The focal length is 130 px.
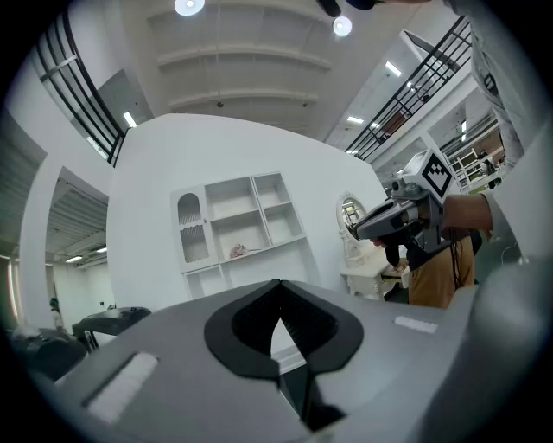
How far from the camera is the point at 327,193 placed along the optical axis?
151.3 cm

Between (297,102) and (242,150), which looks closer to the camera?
(242,150)

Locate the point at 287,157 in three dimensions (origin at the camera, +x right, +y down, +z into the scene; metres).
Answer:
(0.115, -0.765, 1.523)

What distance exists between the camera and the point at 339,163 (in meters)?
1.753

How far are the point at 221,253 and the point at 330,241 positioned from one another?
3.577 feet

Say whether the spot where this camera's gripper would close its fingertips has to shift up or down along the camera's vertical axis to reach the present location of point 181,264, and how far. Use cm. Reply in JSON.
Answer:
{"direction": "down", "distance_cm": 26.0}

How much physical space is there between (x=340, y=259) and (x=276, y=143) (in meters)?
1.628

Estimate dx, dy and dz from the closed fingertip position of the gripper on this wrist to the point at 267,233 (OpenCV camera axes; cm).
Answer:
(-8.7, 5.0, 86.0)

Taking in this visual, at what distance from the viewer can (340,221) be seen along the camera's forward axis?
1.431 m

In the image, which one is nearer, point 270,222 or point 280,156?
point 270,222

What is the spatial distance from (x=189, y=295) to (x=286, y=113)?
5023 millimetres

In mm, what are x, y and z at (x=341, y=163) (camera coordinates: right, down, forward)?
(960, -838, 1763)

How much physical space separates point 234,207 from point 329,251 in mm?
1075

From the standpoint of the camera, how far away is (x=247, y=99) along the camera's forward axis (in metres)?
2.962

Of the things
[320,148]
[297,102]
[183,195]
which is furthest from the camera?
[297,102]

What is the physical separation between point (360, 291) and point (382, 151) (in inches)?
153.50

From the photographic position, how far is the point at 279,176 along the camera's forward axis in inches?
46.79

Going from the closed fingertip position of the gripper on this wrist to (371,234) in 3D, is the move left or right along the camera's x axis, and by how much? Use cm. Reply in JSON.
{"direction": "right", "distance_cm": 14.4}

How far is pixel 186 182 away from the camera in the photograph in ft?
3.754

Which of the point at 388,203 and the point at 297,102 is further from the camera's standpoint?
the point at 297,102

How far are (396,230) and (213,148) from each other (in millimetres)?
1717

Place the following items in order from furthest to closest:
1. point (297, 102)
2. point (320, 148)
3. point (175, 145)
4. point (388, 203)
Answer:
1. point (297, 102)
2. point (320, 148)
3. point (175, 145)
4. point (388, 203)

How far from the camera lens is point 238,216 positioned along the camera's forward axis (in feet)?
3.290

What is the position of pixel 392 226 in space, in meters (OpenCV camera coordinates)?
(0.178, 0.011, 0.164)

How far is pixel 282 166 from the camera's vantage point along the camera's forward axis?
1466mm

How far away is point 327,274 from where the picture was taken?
1.232 meters

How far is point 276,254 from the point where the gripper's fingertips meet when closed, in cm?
109.7
